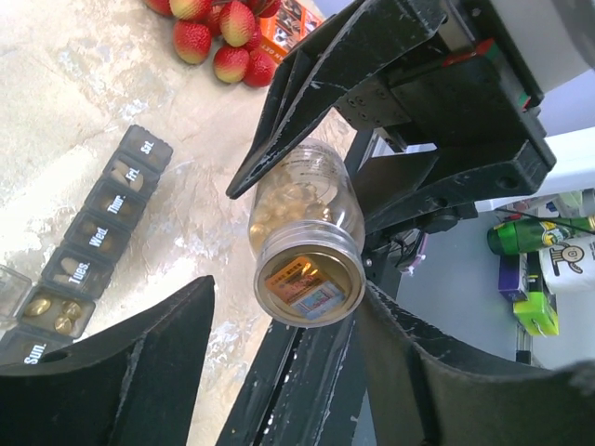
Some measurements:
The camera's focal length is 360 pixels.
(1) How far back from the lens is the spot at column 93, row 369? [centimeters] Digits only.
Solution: 6.2
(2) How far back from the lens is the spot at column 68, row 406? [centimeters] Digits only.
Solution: 5.5
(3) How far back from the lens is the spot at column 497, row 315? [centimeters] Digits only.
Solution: 70.8
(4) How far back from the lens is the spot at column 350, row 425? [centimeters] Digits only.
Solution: 39.4
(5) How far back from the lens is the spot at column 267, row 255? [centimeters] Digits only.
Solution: 12.2
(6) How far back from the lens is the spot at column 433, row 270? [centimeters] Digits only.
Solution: 58.8
